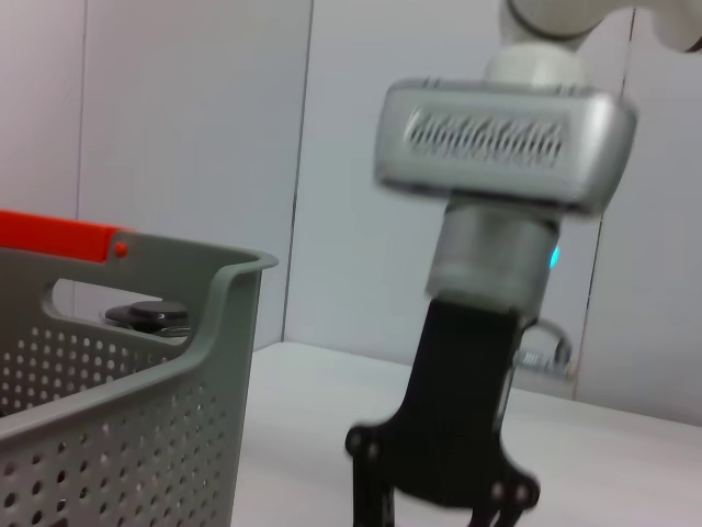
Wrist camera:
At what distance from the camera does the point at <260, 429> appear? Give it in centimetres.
60.1 cm

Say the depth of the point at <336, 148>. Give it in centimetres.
86.5 cm

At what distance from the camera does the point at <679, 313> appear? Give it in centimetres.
76.3 cm

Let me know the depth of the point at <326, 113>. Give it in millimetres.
862 mm

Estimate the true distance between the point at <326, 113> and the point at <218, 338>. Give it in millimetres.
609 mm

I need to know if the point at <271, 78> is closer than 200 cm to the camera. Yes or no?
yes

